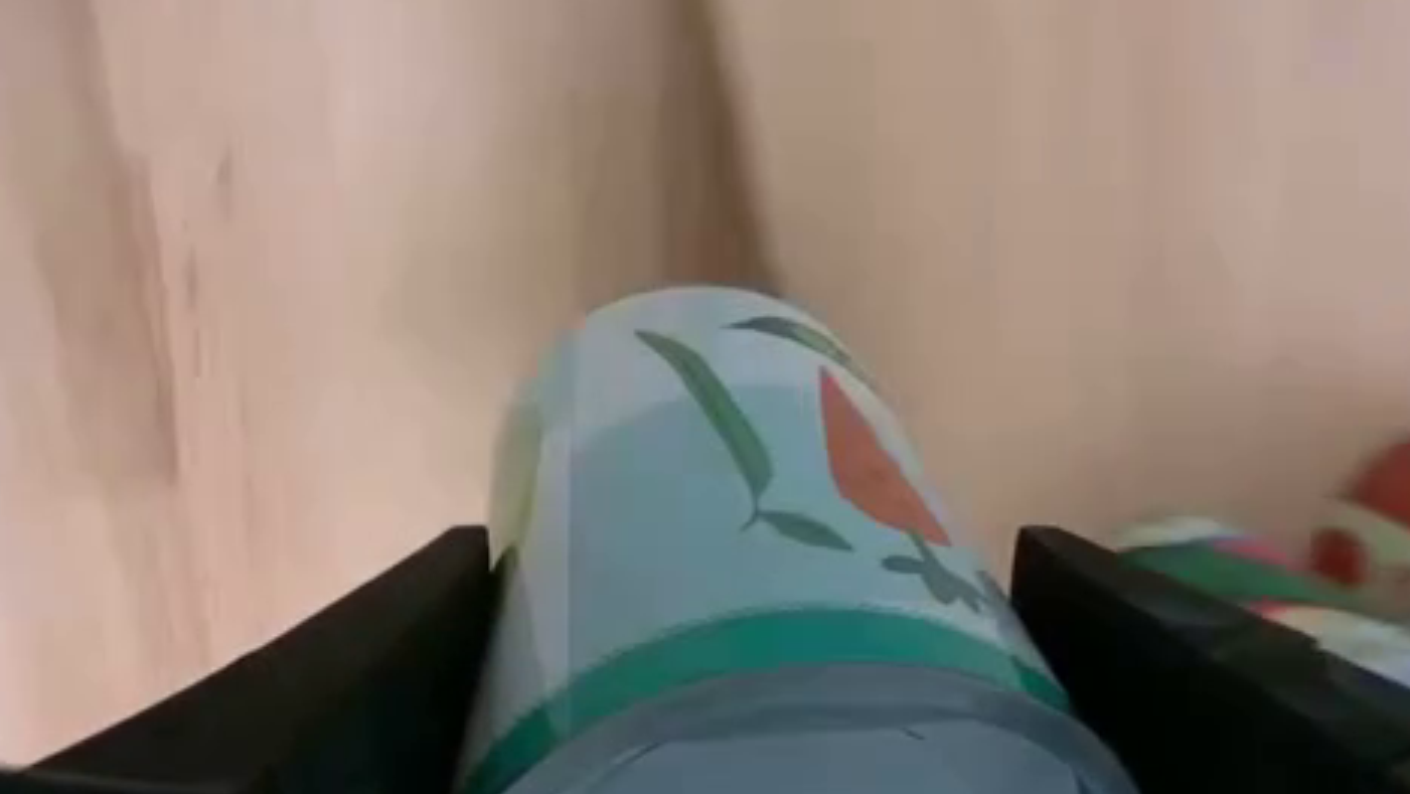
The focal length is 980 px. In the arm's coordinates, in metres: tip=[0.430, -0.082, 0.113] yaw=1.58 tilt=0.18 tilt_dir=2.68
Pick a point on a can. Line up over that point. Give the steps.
Can: pixel (732, 632)
Spot straight below the gripper: (769, 563)
Gap right in the image: about -0.008 m
Gap up in the image: about 0.004 m
Image right, in the arm's axes = (cos(yaw), sin(yaw)) = (cos(1.58), sin(1.58)) = (-0.009, 1.000)
Image up, in the arm's axes = (-sin(yaw), cos(yaw)) = (-1.000, -0.009)
Move = gap right * image right + gap up * image up = -0.008 * (-0.009, 1.000) + 0.004 * (-1.000, -0.009) = (-0.004, -0.008) m
Goal = tip + move = (0.430, -0.082) + (-0.004, -0.008) = (0.426, -0.090) m
Distance to move = sqrt((-0.004)^2 + (-0.008)^2) = 0.009 m
Already lined up (within 0.02 m)? 0.009 < 0.02, so yes
